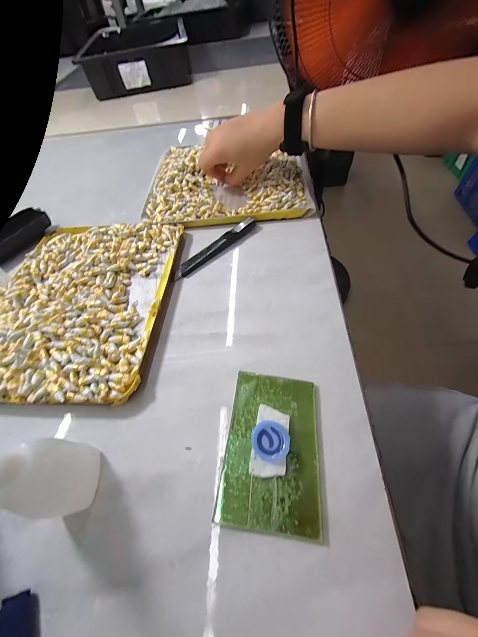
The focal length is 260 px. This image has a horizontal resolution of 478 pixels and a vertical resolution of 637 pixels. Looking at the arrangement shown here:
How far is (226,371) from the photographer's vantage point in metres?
0.230

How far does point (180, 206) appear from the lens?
0.356m

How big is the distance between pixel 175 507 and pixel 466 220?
5.744 ft

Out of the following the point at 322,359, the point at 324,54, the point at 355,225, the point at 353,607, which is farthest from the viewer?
the point at 355,225

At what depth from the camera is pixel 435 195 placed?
1.271 m

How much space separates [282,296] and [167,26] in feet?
4.095

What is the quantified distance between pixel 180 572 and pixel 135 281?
263mm

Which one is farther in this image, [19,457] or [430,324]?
[430,324]

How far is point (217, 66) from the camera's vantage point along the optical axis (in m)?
0.897

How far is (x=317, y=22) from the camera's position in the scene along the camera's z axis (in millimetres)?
438

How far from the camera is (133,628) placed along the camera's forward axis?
0.476 ft

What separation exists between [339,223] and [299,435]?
1.833 meters

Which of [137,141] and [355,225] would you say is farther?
[355,225]

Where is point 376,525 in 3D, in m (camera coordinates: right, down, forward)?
(0.086, 0.130, 0.160)

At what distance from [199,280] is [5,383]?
20.4cm

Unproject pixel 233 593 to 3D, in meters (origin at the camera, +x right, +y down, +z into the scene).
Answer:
(-0.003, 0.161, 0.150)

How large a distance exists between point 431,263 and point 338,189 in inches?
26.67

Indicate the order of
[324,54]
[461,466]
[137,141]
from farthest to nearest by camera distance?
[137,141] → [324,54] → [461,466]

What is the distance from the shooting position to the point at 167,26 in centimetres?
92.1

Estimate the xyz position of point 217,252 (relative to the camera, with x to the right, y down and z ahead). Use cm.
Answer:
(-2.6, -8.2, 31.9)

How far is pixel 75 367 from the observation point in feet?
0.740

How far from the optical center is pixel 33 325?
25.1 cm

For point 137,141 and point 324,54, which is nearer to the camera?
point 324,54
